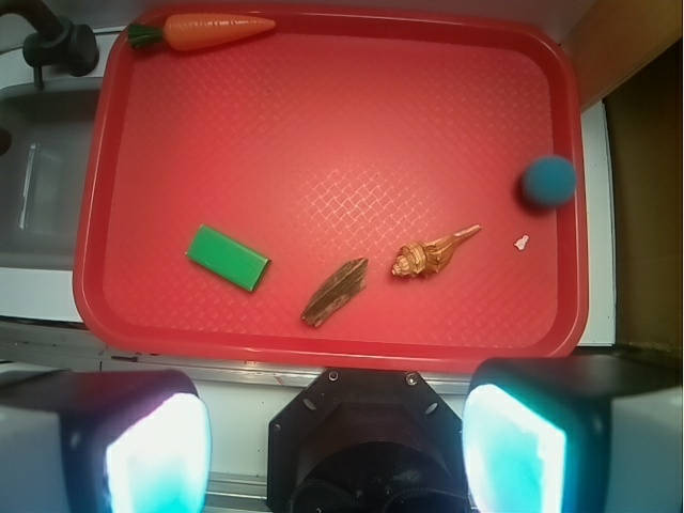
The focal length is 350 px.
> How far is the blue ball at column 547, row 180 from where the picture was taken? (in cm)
26.3 centimeters
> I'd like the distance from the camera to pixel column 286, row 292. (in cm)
27.8 centimeters
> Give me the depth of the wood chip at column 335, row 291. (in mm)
265 millimeters
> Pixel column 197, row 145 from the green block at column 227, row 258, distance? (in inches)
4.0 inches
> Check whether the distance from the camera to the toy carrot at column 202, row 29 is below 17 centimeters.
No
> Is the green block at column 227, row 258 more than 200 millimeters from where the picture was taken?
Yes
